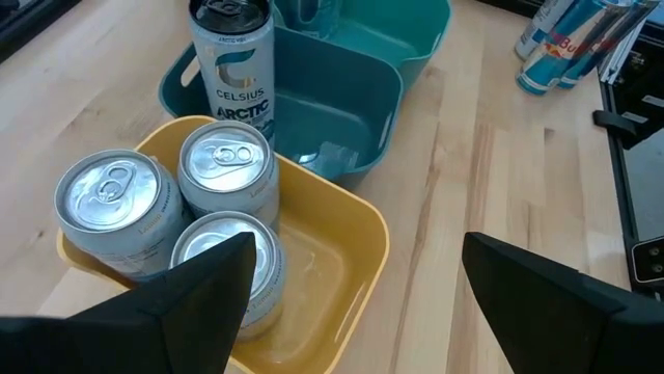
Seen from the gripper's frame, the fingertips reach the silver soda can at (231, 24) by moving 8 centimeters left, 8 centimeters up and 15 centimeters forward.
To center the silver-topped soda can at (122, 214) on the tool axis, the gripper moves 13 centimeters left and 2 centimeters down.
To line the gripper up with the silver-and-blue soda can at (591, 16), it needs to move 28 centimeters right.
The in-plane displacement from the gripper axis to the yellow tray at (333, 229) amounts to 1 centimeter left and 8 centimeters down.
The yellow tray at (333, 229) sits 19 centimeters from the gripper's fingertips.
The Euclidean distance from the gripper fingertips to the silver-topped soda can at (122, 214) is 15 centimeters.
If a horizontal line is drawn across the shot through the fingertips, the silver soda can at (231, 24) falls above it.
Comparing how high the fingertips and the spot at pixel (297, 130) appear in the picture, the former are lower.
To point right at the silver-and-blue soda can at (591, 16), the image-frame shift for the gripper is up.
